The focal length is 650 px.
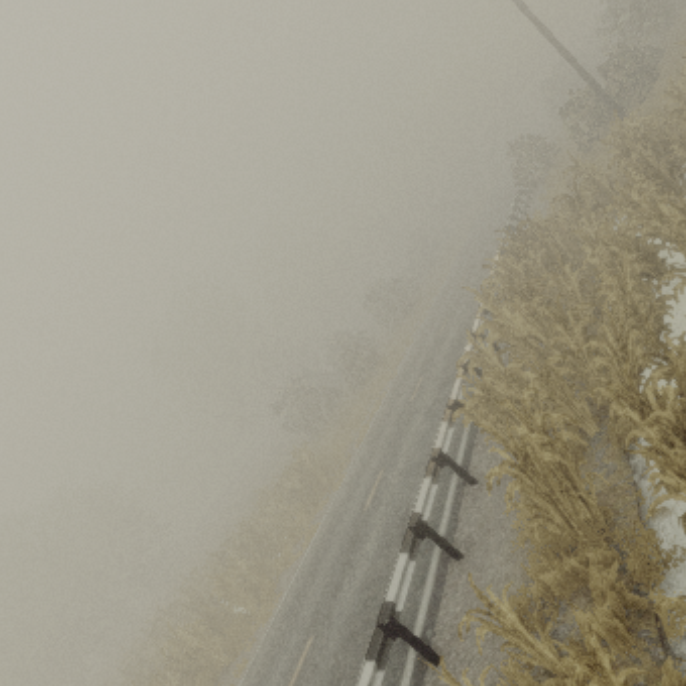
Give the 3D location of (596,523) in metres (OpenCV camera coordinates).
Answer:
(2.85, 2.05, 7.42)

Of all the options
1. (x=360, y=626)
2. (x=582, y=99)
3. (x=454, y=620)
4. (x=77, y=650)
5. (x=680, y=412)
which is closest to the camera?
(x=680, y=412)

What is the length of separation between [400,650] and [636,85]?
24.9m

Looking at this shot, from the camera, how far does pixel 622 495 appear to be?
804cm

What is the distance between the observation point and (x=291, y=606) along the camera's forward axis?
15783 millimetres

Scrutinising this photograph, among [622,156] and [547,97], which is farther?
[547,97]

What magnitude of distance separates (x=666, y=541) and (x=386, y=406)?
59.7 feet

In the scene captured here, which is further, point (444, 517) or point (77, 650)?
point (77, 650)

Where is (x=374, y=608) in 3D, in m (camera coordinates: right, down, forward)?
(0.51, 4.55, 11.10)

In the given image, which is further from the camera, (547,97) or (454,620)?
(547,97)

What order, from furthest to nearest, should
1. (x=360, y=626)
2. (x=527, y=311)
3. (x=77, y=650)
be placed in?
(x=77, y=650), (x=527, y=311), (x=360, y=626)

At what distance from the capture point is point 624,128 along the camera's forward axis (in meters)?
16.3

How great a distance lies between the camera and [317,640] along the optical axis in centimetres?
1219

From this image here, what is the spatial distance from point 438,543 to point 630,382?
14.4 feet
